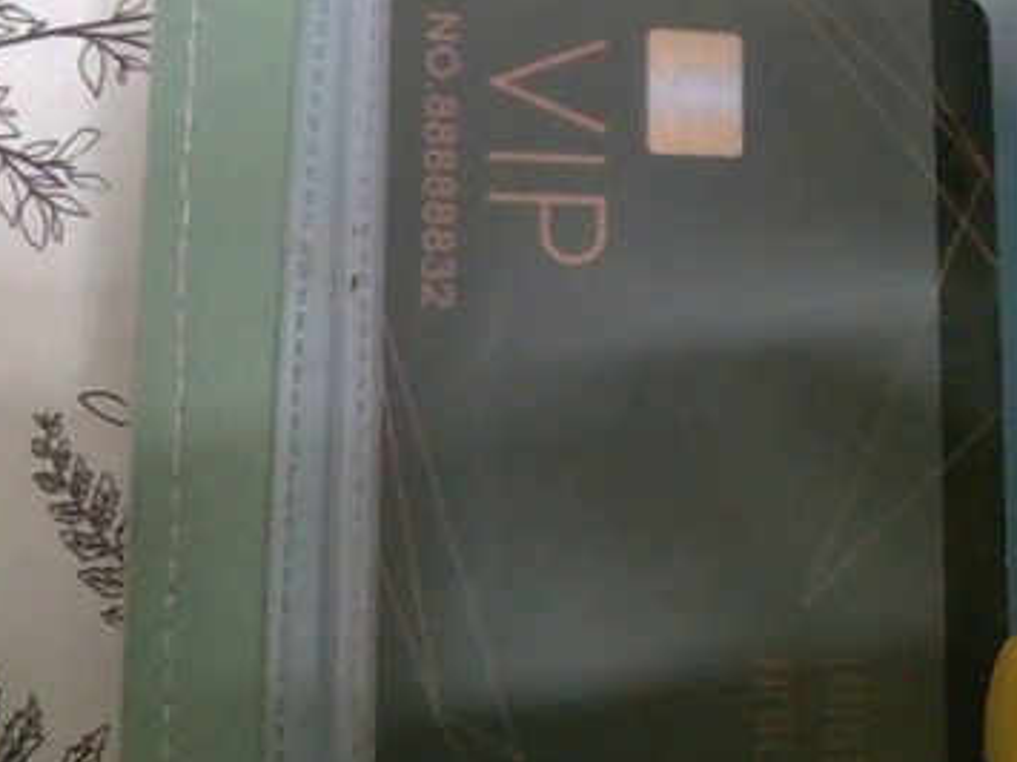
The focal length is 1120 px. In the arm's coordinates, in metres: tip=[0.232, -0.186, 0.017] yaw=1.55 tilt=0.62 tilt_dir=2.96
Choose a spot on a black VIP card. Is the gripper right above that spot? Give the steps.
Black VIP card: pixel (697, 505)
Spot straight below the gripper: (521, 679)
Error right in the image ≈ 0.014 m
Error up in the image ≈ 0.014 m
Image right, in the arm's axes = (cos(yaw), sin(yaw)) = (cos(1.55), sin(1.55)) = (0.021, 1.000)
Image up, in the arm's axes = (-sin(yaw), cos(yaw)) = (-1.000, 0.021)
Move = error right × image right + error up × image up = 0.014 × (0.021, 1.000) + 0.014 × (-1.000, 0.021) = (-0.014, 0.014) m
Target = tip + move = (0.232, -0.186) + (-0.014, 0.014) = (0.218, -0.172) m
Length of the move = √((-0.014)² + 0.014²) = 0.01980 m
Lined up (within 0.02 m)? 0.01980 < 0.02, so yes
